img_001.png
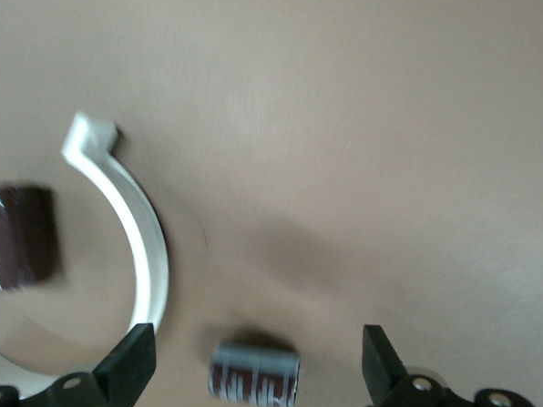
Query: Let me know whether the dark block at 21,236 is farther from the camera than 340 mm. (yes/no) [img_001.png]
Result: No
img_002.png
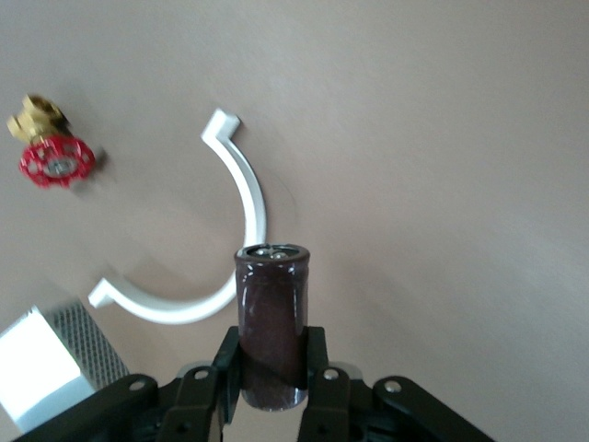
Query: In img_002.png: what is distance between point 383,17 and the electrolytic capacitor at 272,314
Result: ~219 mm
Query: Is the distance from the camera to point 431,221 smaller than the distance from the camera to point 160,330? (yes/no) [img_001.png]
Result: Yes
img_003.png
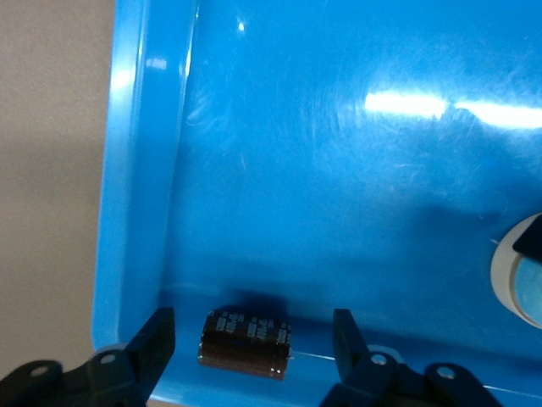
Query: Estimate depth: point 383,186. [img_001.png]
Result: ~192 mm
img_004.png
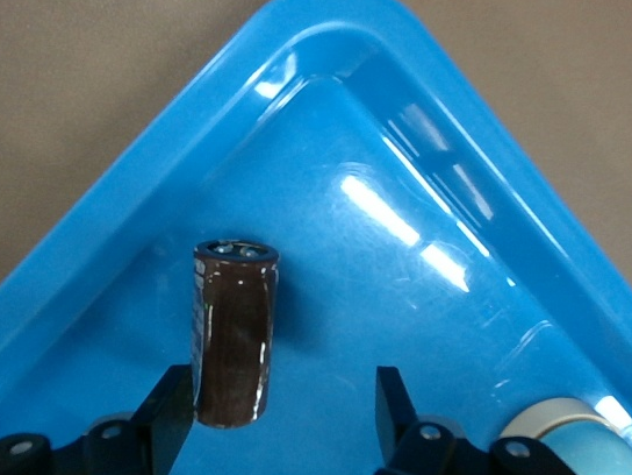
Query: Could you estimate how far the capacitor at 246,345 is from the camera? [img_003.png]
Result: ~166 mm
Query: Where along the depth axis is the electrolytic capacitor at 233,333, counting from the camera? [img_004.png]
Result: ~144 mm
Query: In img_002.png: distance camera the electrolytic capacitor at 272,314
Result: ~131 mm
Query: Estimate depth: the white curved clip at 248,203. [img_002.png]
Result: ~259 mm
